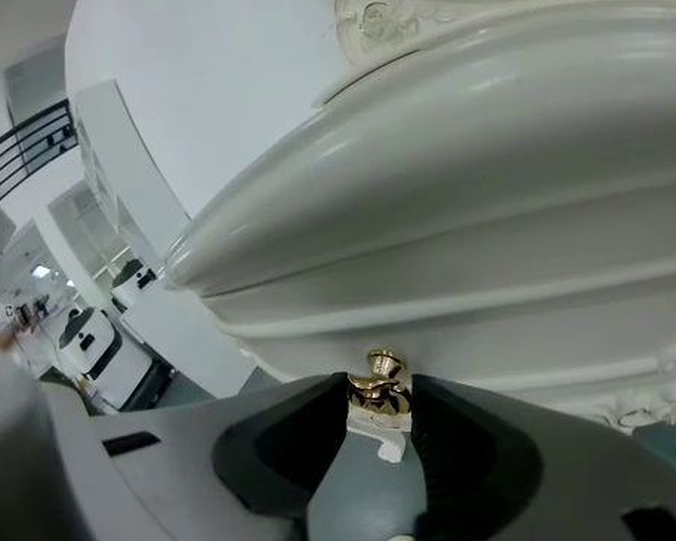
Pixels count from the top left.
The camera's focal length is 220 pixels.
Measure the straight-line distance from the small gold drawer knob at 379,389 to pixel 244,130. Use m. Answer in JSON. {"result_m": 0.74}
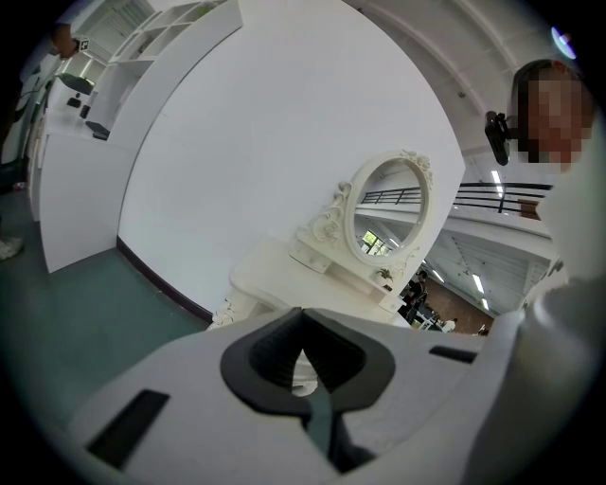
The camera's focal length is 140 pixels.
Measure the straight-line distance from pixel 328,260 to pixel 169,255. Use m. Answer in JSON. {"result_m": 0.90}
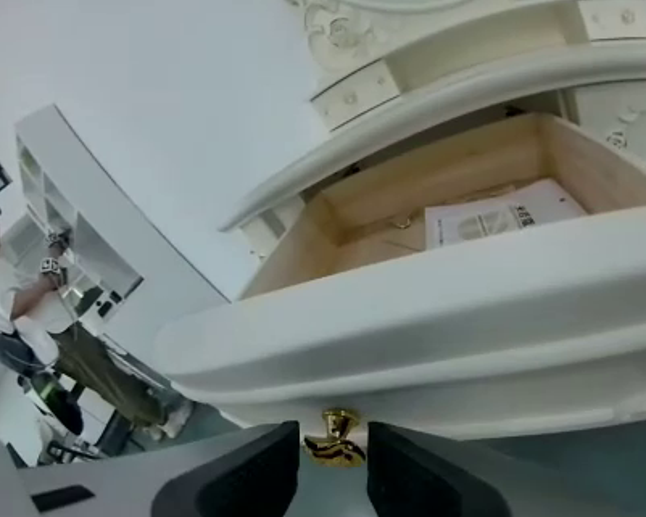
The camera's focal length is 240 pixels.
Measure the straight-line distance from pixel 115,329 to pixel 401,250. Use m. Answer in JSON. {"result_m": 1.29}
